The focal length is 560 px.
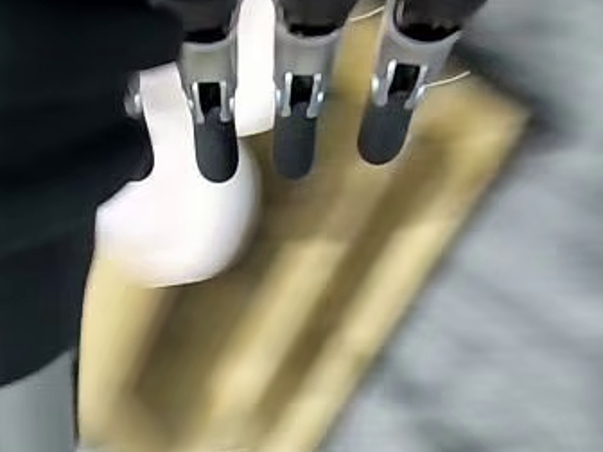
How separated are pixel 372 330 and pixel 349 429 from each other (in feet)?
0.61

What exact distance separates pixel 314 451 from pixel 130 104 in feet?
2.72

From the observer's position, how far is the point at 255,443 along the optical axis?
0.74 meters

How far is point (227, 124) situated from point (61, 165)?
4.39 inches

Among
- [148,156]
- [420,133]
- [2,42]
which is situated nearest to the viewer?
[2,42]

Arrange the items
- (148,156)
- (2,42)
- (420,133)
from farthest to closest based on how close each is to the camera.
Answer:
(420,133) → (148,156) → (2,42)

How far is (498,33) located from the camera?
75.5cm

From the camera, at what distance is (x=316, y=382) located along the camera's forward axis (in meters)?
0.71

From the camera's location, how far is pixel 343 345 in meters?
0.70

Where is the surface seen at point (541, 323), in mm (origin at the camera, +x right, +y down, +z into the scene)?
(259, 112, 686)

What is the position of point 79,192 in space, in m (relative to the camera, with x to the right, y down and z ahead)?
(-0.022, -0.003, 0.054)

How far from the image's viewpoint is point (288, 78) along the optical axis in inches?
6.14

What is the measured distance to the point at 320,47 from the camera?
146mm

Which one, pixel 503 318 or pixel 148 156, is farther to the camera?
pixel 503 318

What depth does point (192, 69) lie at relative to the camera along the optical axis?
0.14 m

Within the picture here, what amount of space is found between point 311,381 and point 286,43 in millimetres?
615

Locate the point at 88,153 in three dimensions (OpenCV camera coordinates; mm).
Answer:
(-21, -7, 54)

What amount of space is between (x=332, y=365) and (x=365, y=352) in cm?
4.1

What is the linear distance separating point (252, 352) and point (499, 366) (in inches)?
12.53

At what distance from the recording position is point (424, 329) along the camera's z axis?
75.5 cm

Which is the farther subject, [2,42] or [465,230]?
[465,230]

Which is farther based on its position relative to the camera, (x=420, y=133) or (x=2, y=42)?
(x=420, y=133)

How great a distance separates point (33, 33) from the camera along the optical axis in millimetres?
44
